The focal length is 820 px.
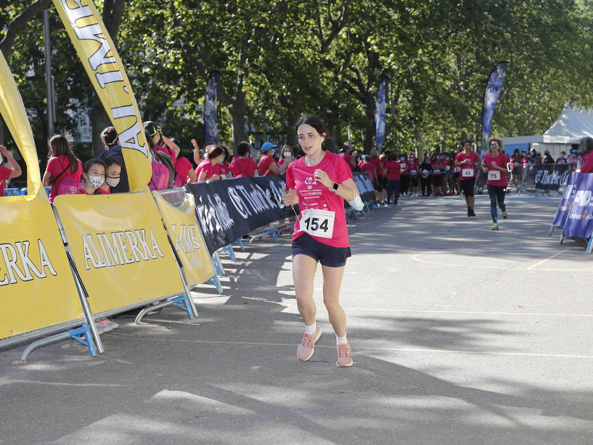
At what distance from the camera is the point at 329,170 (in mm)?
6117

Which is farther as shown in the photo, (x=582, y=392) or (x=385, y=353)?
(x=385, y=353)

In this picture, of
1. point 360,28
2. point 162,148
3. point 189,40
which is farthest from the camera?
point 360,28

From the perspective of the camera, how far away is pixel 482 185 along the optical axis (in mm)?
37852

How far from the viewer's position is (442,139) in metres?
64.3

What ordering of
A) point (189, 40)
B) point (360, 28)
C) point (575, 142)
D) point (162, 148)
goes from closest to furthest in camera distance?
1. point (162, 148)
2. point (189, 40)
3. point (360, 28)
4. point (575, 142)

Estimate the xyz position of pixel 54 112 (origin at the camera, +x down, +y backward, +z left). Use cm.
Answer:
(-483, -3618, 1061)

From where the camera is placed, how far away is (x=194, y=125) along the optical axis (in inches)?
2245

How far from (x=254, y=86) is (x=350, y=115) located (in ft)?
17.3

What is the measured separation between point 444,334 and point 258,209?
7950 mm

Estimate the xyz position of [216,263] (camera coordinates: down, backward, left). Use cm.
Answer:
(56, -1121, 108)

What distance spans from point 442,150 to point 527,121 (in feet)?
24.3

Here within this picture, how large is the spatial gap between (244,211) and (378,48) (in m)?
23.1

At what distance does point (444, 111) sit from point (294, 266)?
38837mm

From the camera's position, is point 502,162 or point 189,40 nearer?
point 502,162

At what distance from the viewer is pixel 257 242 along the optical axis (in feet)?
53.1

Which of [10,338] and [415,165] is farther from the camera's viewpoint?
[415,165]

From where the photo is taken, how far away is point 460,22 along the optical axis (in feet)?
131

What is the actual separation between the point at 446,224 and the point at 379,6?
17.3 m

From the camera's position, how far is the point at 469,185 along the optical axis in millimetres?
20582

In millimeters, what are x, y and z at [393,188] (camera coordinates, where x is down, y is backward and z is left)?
(-1195, -29163, -3439)

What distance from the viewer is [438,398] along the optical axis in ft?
17.3

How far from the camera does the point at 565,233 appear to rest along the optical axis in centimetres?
1468
